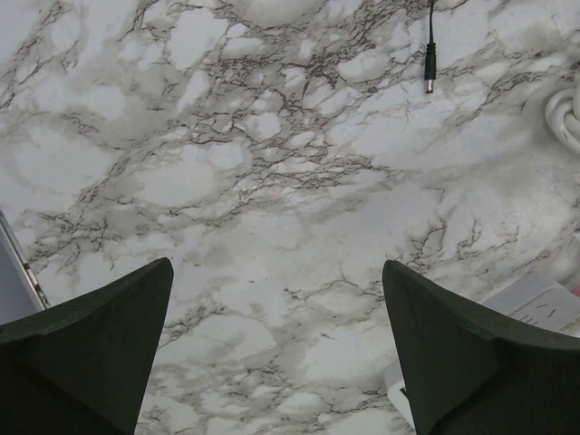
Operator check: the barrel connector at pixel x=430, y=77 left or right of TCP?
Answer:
Right
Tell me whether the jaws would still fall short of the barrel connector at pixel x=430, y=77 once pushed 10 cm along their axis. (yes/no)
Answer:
Yes
